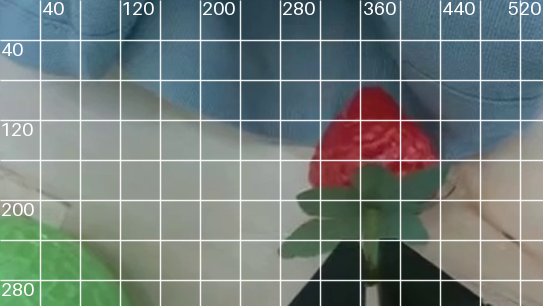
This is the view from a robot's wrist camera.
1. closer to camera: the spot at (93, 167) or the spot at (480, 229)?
the spot at (480, 229)
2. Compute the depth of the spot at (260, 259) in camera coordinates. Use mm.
roughly 148 millimetres
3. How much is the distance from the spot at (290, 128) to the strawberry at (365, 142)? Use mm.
roughly 35 millimetres
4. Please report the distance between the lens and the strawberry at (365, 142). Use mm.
roughly 117 millimetres
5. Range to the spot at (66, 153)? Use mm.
roughly 168 millimetres
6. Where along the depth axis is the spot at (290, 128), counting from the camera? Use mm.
roughly 147 millimetres
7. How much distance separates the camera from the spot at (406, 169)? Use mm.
roughly 116 millimetres
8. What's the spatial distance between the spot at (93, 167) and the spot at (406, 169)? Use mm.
roughly 99 millimetres
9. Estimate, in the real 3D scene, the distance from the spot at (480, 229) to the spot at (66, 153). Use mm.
roughly 127 millimetres
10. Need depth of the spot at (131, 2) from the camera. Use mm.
roughly 122 millimetres
